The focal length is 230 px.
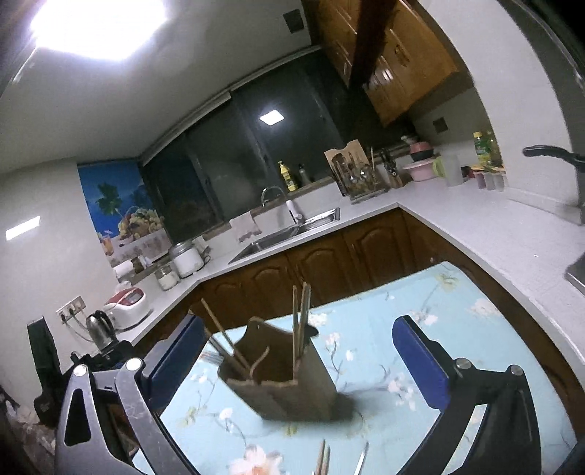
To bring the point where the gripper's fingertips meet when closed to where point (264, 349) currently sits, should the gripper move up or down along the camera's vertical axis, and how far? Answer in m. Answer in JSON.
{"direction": "down", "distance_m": 0.119}

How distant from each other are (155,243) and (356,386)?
2338 mm

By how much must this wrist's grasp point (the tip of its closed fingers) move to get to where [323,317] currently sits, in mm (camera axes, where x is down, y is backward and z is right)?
(137, -435, 67)

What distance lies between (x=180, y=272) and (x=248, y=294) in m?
0.762

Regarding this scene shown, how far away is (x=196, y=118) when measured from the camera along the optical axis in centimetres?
180.5

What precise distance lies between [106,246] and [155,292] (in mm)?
618

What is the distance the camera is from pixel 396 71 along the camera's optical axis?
2.565ft

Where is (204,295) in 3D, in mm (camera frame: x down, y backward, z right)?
(333, -1553, -688)

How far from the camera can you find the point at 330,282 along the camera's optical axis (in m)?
1.366

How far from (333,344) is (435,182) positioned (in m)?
1.224

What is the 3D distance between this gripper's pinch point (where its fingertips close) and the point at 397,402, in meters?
0.275

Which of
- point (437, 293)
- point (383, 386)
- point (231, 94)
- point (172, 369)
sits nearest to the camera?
point (172, 369)

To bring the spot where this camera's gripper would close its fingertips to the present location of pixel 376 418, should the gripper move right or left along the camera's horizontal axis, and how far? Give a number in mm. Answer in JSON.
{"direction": "right", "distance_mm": 115}

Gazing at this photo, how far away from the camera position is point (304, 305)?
0.260 m

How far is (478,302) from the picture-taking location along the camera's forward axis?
1.095 feet

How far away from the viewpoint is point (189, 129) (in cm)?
189.9

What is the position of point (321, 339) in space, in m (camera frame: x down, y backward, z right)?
(0.205, -0.488, 0.056)

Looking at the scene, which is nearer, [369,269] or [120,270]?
[369,269]

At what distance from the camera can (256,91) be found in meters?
1.682

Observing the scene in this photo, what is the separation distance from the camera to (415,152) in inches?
50.97

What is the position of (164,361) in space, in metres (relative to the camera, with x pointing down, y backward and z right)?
(0.043, -0.069, -0.052)

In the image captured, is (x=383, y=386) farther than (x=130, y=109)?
No

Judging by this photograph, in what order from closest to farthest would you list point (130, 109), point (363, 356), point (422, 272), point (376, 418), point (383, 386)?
point (376, 418)
point (383, 386)
point (363, 356)
point (422, 272)
point (130, 109)

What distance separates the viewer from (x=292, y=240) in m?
1.340

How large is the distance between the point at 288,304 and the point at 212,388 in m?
1.032

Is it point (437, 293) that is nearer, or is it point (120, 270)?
point (437, 293)

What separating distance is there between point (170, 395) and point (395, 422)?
1.015 feet
